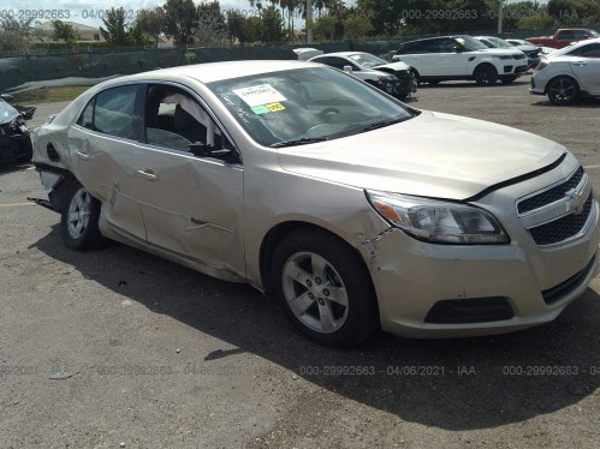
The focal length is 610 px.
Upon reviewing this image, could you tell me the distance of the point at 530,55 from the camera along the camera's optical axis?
88.2 ft

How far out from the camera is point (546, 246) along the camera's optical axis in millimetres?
3149

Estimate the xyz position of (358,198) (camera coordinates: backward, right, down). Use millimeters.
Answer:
(-3217, 308, -135)

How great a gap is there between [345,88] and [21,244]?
3.59 m

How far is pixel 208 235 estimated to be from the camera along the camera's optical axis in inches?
161

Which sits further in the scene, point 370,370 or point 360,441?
point 370,370

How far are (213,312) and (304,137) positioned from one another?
1368 mm

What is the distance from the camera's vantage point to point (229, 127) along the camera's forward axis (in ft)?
13.0

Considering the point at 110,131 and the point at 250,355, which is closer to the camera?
the point at 250,355

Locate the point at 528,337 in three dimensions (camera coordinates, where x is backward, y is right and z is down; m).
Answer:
(-3.61, 1.34, 0.67)

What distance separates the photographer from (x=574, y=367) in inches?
129

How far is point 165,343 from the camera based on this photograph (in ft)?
12.7

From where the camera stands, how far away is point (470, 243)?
9.98ft

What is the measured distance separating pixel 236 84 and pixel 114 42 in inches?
1942

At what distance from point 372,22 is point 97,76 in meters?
59.2

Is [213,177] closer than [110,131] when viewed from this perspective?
Yes

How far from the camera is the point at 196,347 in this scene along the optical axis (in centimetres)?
380

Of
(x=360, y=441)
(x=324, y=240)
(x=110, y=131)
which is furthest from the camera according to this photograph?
(x=110, y=131)

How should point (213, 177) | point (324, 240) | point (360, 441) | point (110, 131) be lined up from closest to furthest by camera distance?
point (360, 441)
point (324, 240)
point (213, 177)
point (110, 131)

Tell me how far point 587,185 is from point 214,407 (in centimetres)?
253

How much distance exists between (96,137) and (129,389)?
2.45 m

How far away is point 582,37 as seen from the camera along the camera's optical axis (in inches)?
1254

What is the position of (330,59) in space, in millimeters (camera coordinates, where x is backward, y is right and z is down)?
(-18185, 887, -4893)
